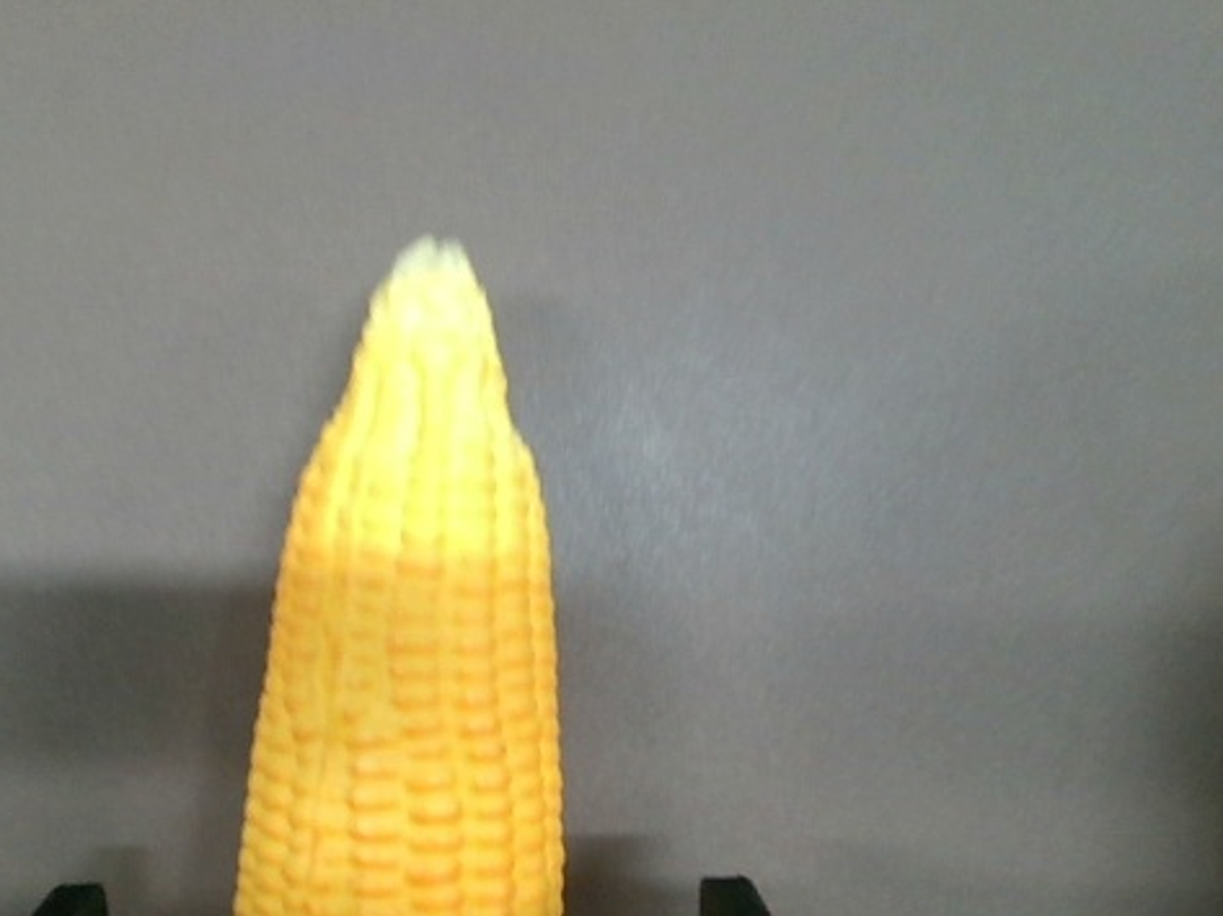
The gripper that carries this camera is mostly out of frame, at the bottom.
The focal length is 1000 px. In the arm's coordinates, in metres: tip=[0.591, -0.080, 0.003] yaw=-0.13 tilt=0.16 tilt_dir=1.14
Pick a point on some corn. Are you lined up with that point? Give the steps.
Corn: at (396, 914)
Where the gripper would land: (408, 896)
Error right in the picture ≈ -0.001 m
Error up in the picture ≈ 0.008 m
Picture right, in the arm's axes = (cos(yaw), sin(yaw)) = (cos(-0.13), sin(-0.13)) = (0.992, -0.130)
Picture up, in the arm's axes = (-sin(yaw), cos(yaw)) = (0.130, 0.992)
Move = error right × picture right + error up × picture up = -0.001 × (0.992, -0.130) + 0.008 × (0.130, 0.992) = (0.000, 0.008) m
New position = tip + move = (0.591, -0.080) + (0.000, 0.008) = (0.591, -0.072) m
Distance to move = √(0.000² + 0.008²) = 0.008 m
Lined up (within 0.02 m)? 0.008 < 0.02, so yes
